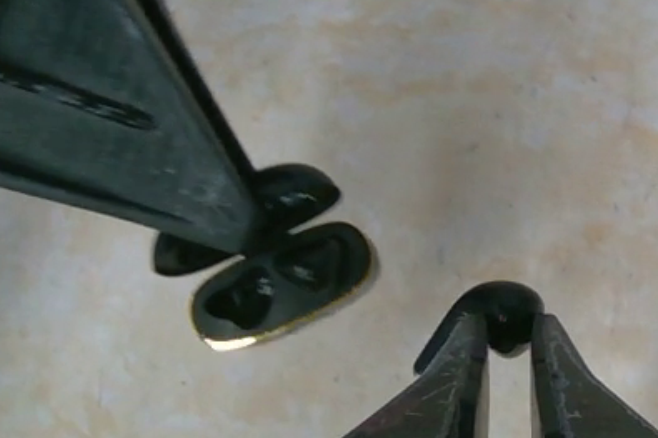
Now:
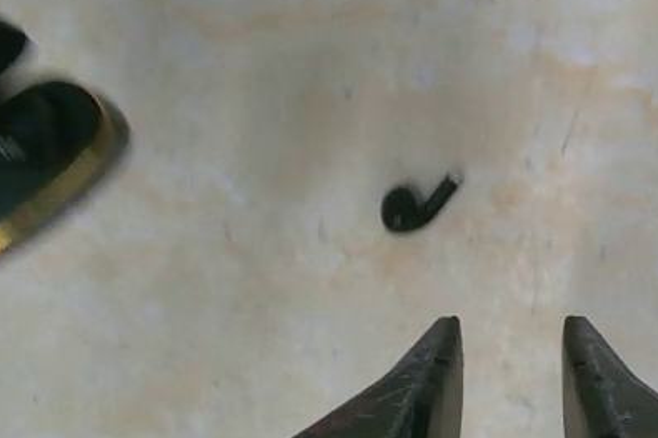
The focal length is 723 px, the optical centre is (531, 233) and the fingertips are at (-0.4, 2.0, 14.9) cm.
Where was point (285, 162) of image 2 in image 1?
[417, 198]
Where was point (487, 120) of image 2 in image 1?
[584, 172]
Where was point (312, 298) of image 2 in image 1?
[426, 312]
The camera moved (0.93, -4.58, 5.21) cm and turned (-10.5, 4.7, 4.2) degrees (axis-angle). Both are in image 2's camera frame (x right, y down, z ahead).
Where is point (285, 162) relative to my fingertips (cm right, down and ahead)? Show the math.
Match in image 1: (417, 198)
Lens distortion: small
Corrected for the turn = (417, 198) rotated by (10.5, -4.7, -4.2) degrees = (344, 72)
Disparity in y = 72 - 162 = -90 px
Pixels from centre = 72 - 233 = -161 px
Depth = (focal length * move down - pixels from centre * move ahead) / disparity = (723 * (-4.58) - (-161) * 5.21) / (-90) = (-3311.34 - (-838.81)) / (-90) = -2472.53 / (-90) = 27.5 cm
Right of the camera = (x - centre x) * depth / focal length = (285 - 531) * 27.5 / 723 = -9.4 cm
Down from the camera = (y - centre y) * depth / focal length = (162 - 233) * 27.5 / 723 = -2.7 cm
Offset = (right, down, depth) - fingertips = (-9.4, -2.7, 27.5) - (-0.4, 2.0, 14.9) = (-9.0, -4.7, 12.6) cm
Would closing now pinch that exact spot? no
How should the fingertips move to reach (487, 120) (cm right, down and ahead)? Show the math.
Match in image 1: (584, 172)
Lens distortion: small
Corrected for the turn = (584, 172) rotated by (10.5, -4.7, -4.2) degrees = (516, 34)
Disparity in y = 34 - 120 = -86 px
Pixels from centre = 34 - 233 = -199 px
Depth = (focal length * move down - pixels from centre * move ahead) / disparity = (723 * (-4.58) - (-199) * 5.21) / (-86) = (-3311.34 - (-1036.79)) / (-86) = -2274.55 / (-86) = 26.4 cm
Right of the camera = (x - centre x) * depth / focal length = (487 - 531) * 26.4 / 723 = -1.6 cm
Down from the camera = (y - centre y) * depth / focal length = (120 - 233) * 26.4 / 723 = -4.1 cm
Offset = (right, down, depth) - fingertips = (-1.6, -4.1, 26.4) - (-0.4, 2.0, 14.9) = (-1.2, -6.1, 11.5) cm
Would closing now pinch that exact spot? no
